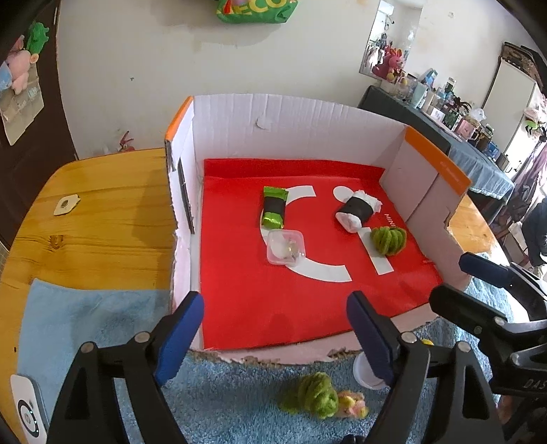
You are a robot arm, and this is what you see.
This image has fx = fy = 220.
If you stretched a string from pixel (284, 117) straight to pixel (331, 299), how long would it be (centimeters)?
19 centimetres
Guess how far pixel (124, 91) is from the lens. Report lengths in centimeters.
80 centimetres
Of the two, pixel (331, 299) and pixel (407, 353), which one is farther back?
Pixel (331, 299)
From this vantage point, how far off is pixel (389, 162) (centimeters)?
28 centimetres
